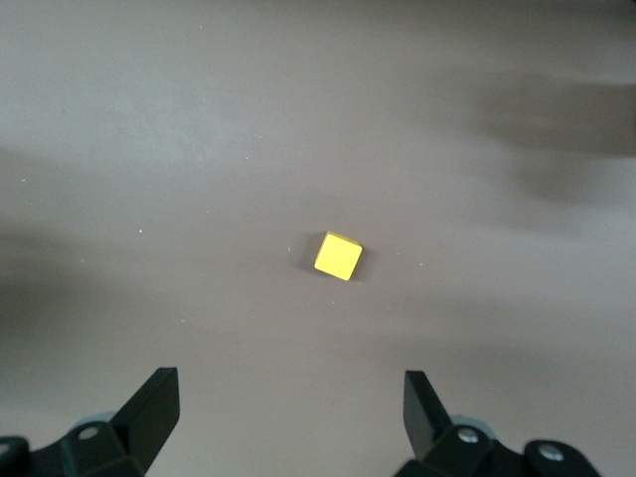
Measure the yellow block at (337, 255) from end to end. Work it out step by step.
True size ≈ 5.3 cm
Endpoints: (330, 273), (346, 237)
Size in the image = √((346 - 330)² + (273 - 237)²) = 39 px
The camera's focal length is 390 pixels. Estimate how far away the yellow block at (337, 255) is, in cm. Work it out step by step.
Depth = focal length · true size / size in the image = 390 · 5.3 / 39 = 53.0 cm
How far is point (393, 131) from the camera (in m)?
0.534
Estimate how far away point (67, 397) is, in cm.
59.8
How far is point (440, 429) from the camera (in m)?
0.113
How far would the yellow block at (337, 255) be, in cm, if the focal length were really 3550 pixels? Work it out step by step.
Depth = focal length · true size / size in the image = 3550 · 5.3 / 39 = 482.4 cm
